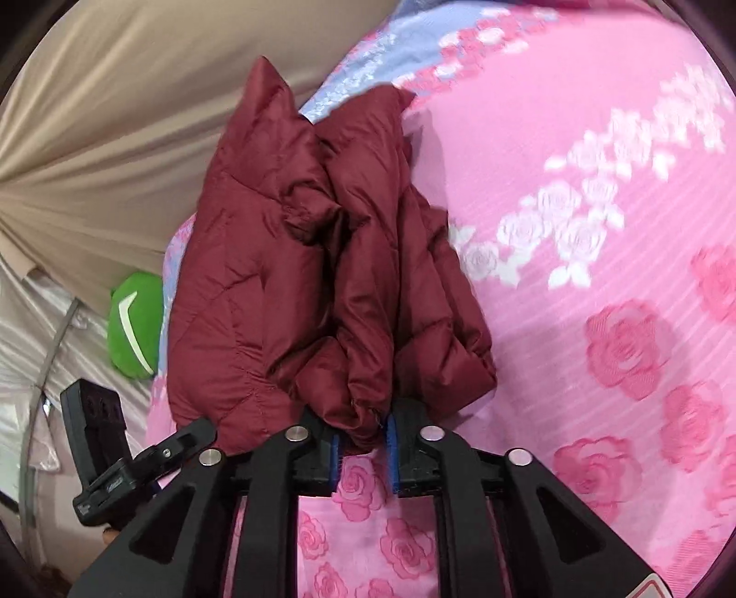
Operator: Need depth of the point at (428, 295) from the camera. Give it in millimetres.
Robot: ~109 mm.
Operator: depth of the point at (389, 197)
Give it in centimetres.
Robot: ~11.8 cm.
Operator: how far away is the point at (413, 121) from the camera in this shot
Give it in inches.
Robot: ~9.3 in.
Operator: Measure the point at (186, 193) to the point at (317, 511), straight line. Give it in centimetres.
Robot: ~74.8 cm.
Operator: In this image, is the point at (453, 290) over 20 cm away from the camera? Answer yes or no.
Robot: No.
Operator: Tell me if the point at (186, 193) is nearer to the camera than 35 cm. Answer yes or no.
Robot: No.
